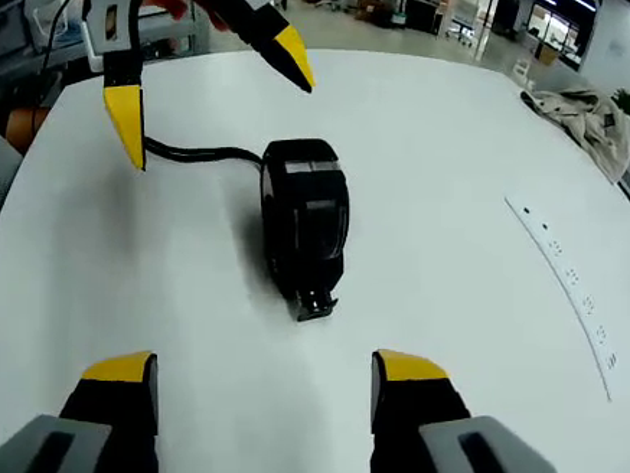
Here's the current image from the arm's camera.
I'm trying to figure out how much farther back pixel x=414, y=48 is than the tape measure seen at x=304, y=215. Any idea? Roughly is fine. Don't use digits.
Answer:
two hundred ninety-nine centimetres
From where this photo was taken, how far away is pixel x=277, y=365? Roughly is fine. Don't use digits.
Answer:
eighteen centimetres
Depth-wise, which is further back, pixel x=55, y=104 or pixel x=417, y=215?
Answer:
pixel x=55, y=104
